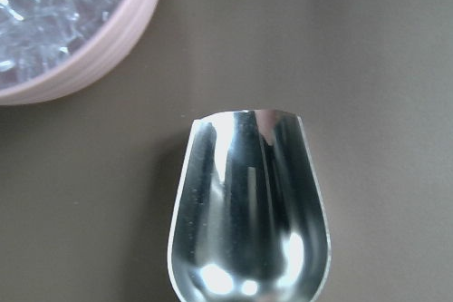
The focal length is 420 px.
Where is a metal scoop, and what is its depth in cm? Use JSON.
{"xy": [248, 248], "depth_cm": 27.3}
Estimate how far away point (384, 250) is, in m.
0.29
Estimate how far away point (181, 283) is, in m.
0.28
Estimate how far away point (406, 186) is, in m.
0.29
